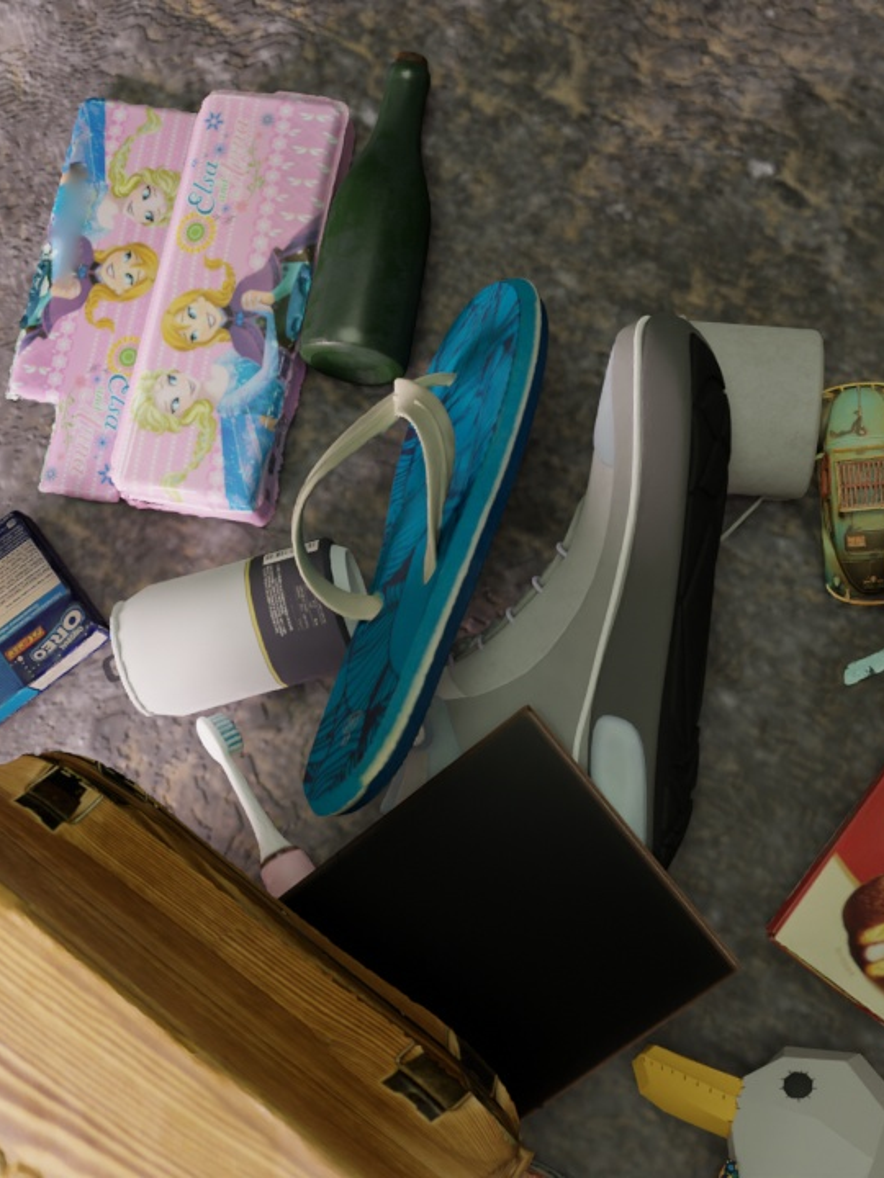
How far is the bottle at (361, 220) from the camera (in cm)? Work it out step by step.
Opposite edges: (415, 52), (350, 383)
Physical size across the view ≈ 17.3 cm
Apparent size = √((415 - 350)² + (383 - 52)²) = 337 px
Focal length ≈ 1500 px
Distance = focal length × physical size / apparent size = 1500 × 17.3 / 337 = 77.0 cm
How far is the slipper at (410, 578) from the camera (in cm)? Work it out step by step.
Opposite edges: (491, 284), (342, 815)
Physical size across the view ≈ 24.3 cm
Apparent size = √((491 - 342)² + (815 - 284)²) = 552 px
Distance = focal length × physical size / apparent size = 1500 × 24.3 / 552 = 66.0 cm
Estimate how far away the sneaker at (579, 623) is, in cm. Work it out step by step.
Opposite edges: (691, 325), (600, 789)
Physical size across the view ≈ 21.1 cm
Apparent size = √((691 - 600)² + (789 - 325)²) = 473 px
Distance = focal length × physical size / apparent size = 1500 × 21.1 / 473 = 66.9 cm
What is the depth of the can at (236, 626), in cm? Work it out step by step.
Opposite edges: (109, 656), (366, 586)
Physical size across the view ≈ 12.8 cm
Apparent size = √((366 - 109)² + (656 - 586)²) = 266 px
Distance = focal length × physical size / apparent size = 1500 × 12.8 / 266 = 72.2 cm
